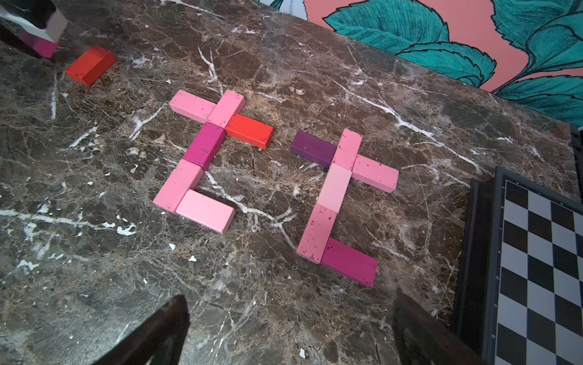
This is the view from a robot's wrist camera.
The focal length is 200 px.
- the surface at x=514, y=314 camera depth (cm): 20
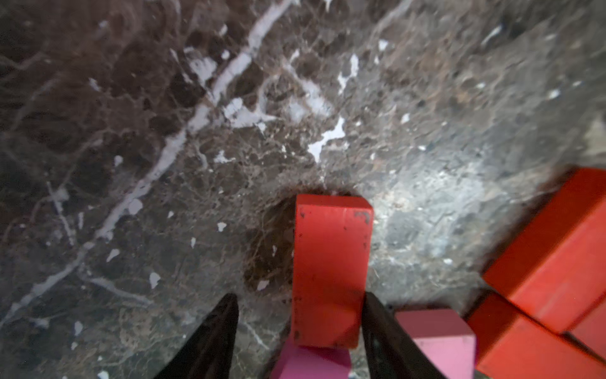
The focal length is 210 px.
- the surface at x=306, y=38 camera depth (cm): 8
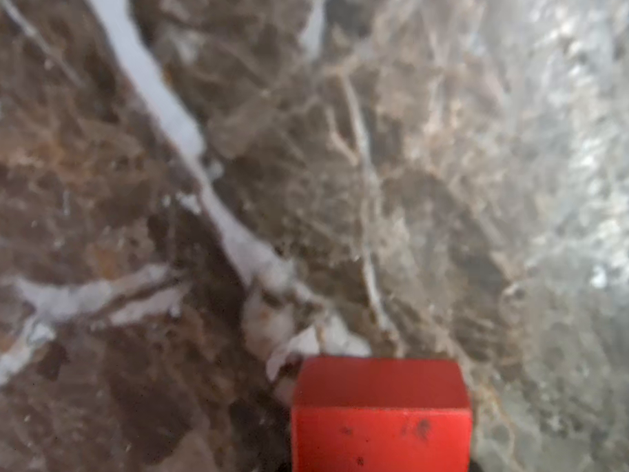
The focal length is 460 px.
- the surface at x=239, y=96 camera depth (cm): 8
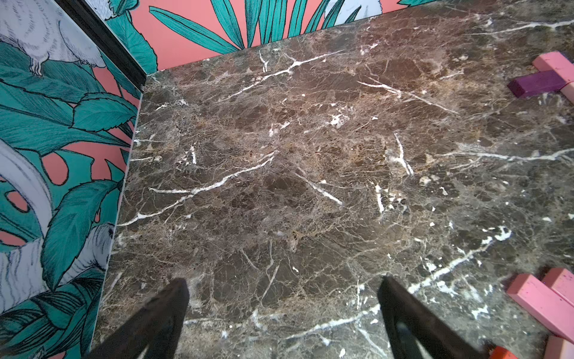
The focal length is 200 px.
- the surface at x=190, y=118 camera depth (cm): 41
